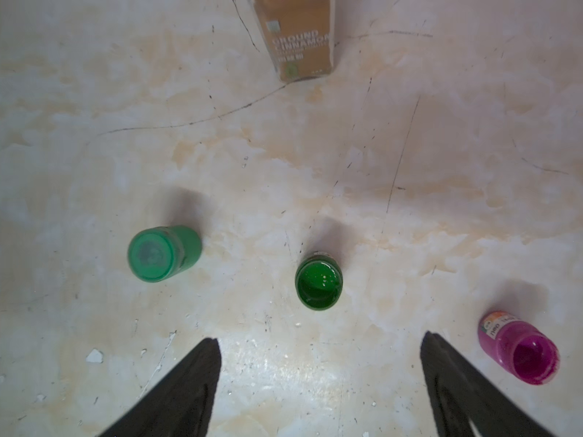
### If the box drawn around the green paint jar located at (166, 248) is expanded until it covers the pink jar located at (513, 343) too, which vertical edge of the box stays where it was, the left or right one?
Left

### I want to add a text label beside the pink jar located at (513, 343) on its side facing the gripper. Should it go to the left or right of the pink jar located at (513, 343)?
Left

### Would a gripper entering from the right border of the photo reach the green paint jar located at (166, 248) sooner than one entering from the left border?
No

